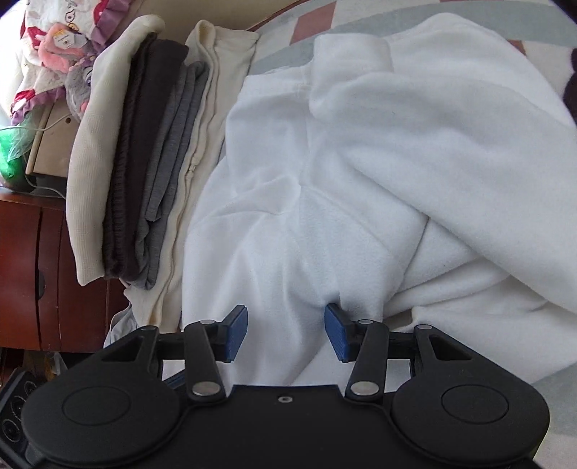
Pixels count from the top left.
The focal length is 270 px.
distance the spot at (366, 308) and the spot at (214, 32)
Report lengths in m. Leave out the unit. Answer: 0.433
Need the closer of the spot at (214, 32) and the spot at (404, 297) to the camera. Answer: spot at (404, 297)
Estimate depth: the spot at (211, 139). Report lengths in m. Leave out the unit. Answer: 0.321
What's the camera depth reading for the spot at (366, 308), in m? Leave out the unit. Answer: 0.114
